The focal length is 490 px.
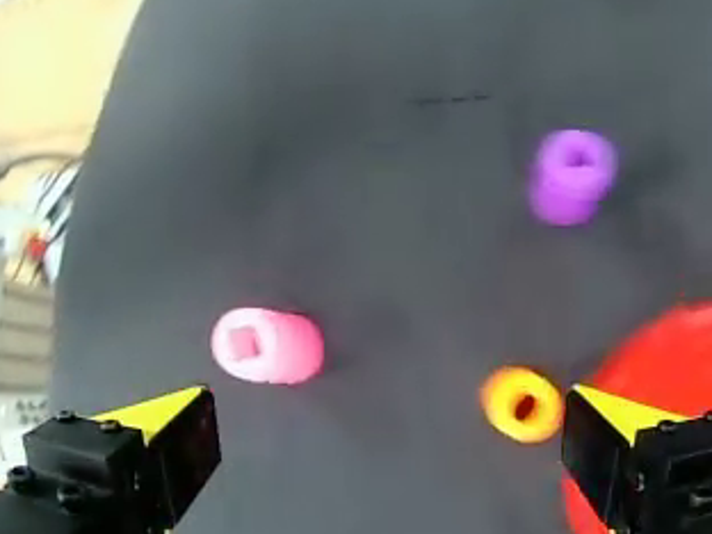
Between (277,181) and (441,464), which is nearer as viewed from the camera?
(441,464)

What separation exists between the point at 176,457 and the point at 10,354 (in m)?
0.50

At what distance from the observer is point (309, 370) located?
0.26 m

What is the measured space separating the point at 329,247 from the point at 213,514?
190 millimetres

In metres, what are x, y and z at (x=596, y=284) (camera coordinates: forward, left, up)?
(0.232, -0.126, -0.011)

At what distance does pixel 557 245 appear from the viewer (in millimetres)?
242

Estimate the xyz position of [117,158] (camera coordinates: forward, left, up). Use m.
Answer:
(0.354, 0.197, 0.084)

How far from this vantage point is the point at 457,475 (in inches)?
9.29

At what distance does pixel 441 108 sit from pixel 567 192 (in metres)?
0.10

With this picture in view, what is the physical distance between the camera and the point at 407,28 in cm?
29.8

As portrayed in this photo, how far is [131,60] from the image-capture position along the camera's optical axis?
377 mm

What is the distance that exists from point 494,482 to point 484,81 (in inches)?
9.19

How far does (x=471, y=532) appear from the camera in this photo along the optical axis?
0.23 meters

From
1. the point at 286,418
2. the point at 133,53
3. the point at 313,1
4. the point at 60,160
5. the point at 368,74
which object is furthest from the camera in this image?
the point at 60,160

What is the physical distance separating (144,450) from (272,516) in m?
0.22

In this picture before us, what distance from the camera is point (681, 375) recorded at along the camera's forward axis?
191 millimetres

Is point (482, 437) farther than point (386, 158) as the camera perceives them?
No

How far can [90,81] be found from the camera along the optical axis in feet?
5.05

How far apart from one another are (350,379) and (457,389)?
59mm

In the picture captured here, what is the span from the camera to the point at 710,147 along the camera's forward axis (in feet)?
0.73

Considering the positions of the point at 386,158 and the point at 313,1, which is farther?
the point at 313,1

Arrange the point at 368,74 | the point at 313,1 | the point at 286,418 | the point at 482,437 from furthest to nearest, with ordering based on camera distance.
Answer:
the point at 313,1, the point at 368,74, the point at 286,418, the point at 482,437

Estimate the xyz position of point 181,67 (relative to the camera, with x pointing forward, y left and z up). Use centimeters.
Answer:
(35.2, 14.6, 15.9)
